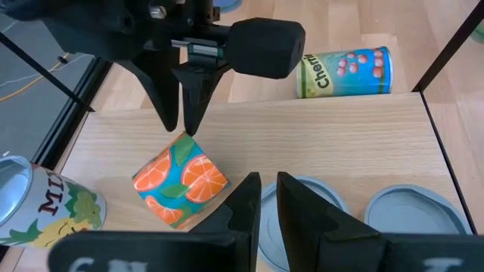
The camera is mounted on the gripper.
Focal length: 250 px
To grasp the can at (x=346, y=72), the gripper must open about 4.9 cm.
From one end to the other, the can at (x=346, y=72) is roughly 9.6 cm.
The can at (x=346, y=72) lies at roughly 26.0 cm from the camera.
